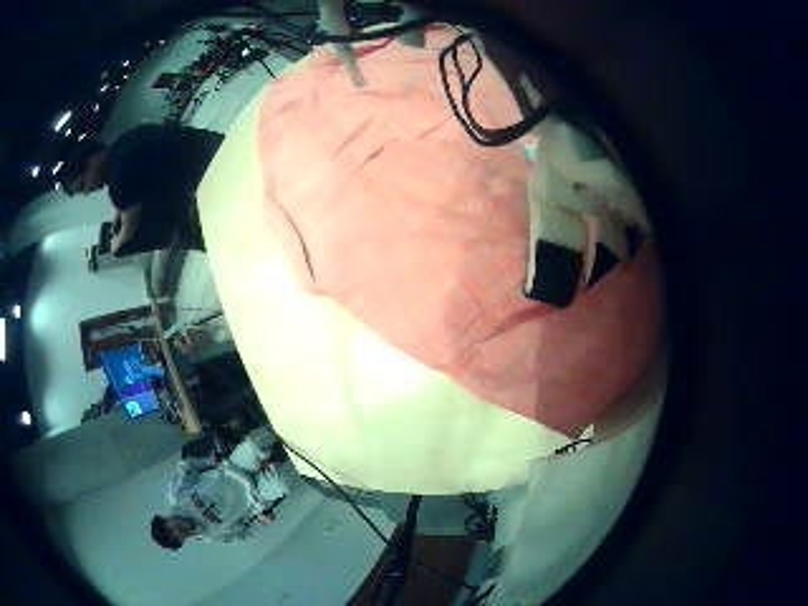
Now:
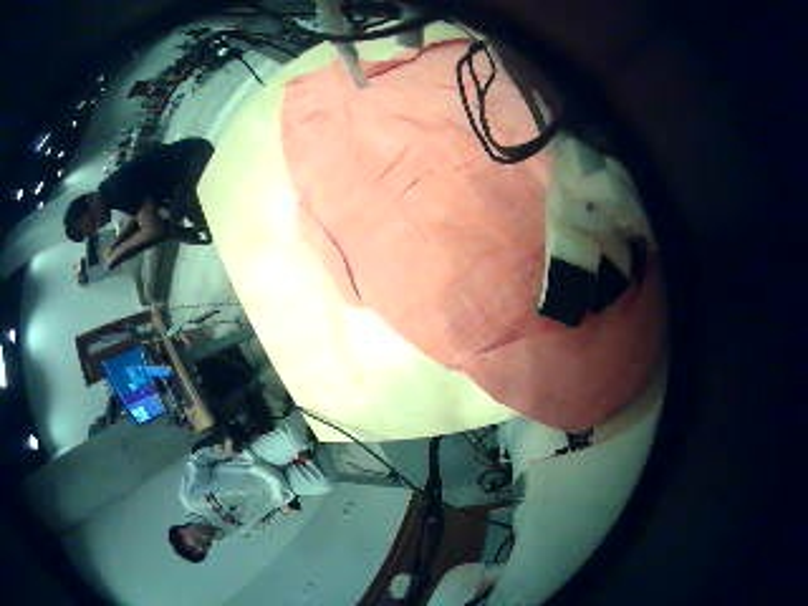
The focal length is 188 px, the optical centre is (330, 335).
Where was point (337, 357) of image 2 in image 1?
[316, 397]
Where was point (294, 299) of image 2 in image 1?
[275, 327]
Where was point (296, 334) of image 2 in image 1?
[276, 364]
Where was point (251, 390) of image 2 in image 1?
[246, 396]
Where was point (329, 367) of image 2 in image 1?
[308, 405]
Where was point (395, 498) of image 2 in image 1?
[376, 522]
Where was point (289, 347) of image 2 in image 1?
[269, 375]
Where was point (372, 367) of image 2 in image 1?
[353, 415]
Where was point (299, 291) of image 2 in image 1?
[280, 319]
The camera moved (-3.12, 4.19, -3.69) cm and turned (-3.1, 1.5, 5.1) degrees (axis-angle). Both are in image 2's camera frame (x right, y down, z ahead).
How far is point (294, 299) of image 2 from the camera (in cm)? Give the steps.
In image 1: (275, 327)
Lens distortion: small
Without the rotation = (275, 327) rotated by (3.1, -1.5, -5.1) degrees = (268, 322)
Disparity in x = 268 - 294 = -26 px
Pixels from centre = 268 - 330 = -62 px
Depth = (focal length * move right - pixels from centre * move ahead) / disparity = (188 * (-3.12) - (-62) * (-3.69)) / (-26) = (-586.56 - 228.78) / (-26) = -815.34 / (-26) = 31.4 cm
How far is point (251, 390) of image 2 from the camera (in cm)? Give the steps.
In image 1: (246, 396)
Lens distortion: small
Without the rotation = (246, 396) rotated by (3.1, -1.5, -5.1) degrees = (247, 393)
Disparity in x = 247 - 251 = -4 px, too small to triangulate
Depth ~ 204.3 cm
